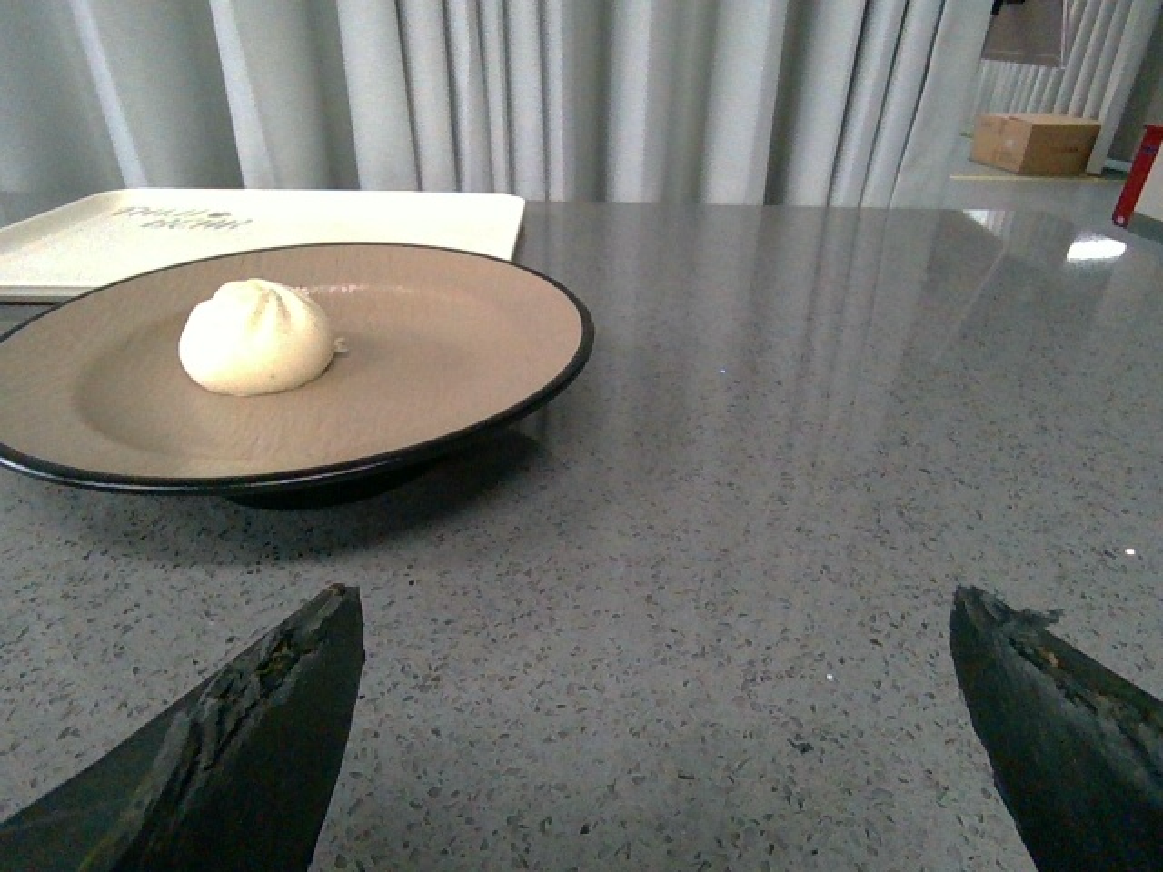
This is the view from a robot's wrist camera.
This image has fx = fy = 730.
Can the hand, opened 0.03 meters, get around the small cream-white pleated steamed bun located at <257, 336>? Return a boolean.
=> false
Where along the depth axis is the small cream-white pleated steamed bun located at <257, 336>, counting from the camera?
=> about 27.1 centimeters
